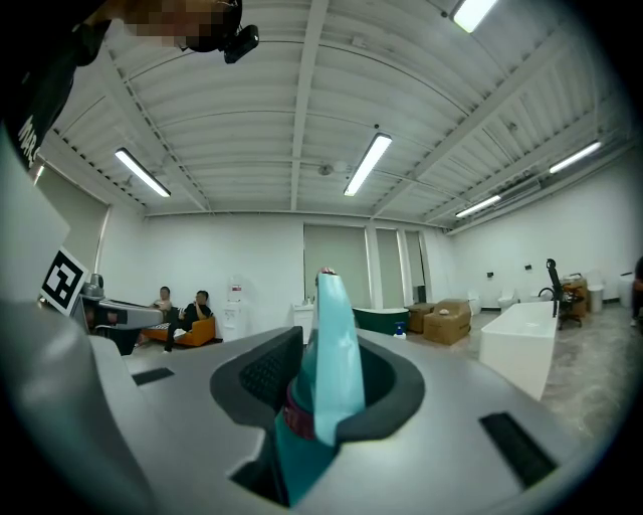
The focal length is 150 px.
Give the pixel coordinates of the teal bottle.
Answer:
(332, 363)

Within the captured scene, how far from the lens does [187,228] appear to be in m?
2.676

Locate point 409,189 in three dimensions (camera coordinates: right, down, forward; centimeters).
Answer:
(155.2, -117.3, 237.3)

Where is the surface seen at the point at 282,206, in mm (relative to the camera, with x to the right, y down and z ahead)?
(-825, -1015, 3033)

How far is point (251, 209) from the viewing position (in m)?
2.895

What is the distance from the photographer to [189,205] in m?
2.626

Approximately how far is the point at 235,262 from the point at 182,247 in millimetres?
1322

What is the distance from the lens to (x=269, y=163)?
1972 mm

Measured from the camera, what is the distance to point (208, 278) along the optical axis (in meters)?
2.597

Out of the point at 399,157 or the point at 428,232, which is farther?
the point at 428,232

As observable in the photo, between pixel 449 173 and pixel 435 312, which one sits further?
pixel 435 312

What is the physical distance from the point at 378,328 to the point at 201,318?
311.2 cm

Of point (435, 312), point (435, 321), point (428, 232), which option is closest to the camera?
point (435, 321)

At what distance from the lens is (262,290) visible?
279.0 centimetres

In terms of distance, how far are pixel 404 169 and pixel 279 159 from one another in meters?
1.948

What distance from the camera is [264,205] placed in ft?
9.721

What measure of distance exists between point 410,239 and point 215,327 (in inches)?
201.81

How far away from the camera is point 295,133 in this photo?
1.357 metres
